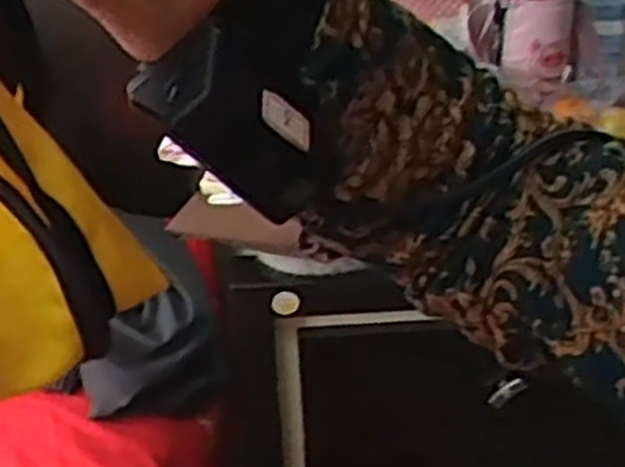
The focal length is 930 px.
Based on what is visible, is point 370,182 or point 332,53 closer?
point 332,53

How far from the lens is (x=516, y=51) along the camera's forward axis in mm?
1129

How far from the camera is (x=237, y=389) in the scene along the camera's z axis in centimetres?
103.4

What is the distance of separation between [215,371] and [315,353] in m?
0.128

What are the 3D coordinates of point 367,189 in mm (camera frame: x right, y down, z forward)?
(20, -16, 338)

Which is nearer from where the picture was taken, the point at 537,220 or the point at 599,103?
the point at 537,220

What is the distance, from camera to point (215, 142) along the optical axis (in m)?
0.260

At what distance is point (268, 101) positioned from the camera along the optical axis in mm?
271

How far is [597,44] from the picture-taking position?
3.876ft

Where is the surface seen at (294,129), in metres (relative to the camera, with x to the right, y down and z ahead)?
(-0.006, -0.031, 0.278)

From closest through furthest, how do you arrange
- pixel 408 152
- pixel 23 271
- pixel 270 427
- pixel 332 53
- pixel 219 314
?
1. pixel 23 271
2. pixel 332 53
3. pixel 408 152
4. pixel 219 314
5. pixel 270 427

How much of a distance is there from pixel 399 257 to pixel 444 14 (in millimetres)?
852

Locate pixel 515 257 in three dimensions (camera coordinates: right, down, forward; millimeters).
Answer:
(74, 9, 342)

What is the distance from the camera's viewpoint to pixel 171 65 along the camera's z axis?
25.8cm

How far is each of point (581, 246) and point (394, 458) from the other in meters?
0.743

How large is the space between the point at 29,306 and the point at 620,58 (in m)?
1.074

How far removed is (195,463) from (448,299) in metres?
0.644

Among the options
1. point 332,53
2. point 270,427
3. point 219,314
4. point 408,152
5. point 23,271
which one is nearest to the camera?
point 23,271

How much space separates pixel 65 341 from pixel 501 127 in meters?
0.177

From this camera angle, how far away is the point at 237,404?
3.440 ft

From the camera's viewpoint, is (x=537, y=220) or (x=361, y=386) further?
(x=361, y=386)

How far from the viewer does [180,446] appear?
94.0 cm

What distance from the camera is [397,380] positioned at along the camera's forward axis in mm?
973
